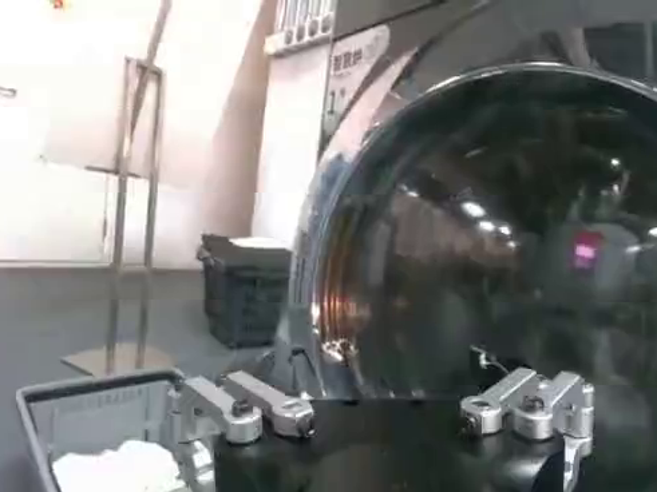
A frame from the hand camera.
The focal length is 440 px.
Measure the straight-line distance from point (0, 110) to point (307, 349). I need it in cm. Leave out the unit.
284.8
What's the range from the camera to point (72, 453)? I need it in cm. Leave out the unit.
87.8
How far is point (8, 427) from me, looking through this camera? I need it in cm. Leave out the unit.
113.7
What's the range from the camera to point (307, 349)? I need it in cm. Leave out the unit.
52.9
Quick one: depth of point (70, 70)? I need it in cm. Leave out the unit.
130.8
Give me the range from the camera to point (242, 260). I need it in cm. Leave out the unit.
190.4
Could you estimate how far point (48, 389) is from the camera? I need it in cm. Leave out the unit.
85.1
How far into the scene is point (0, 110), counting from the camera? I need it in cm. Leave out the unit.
256.4
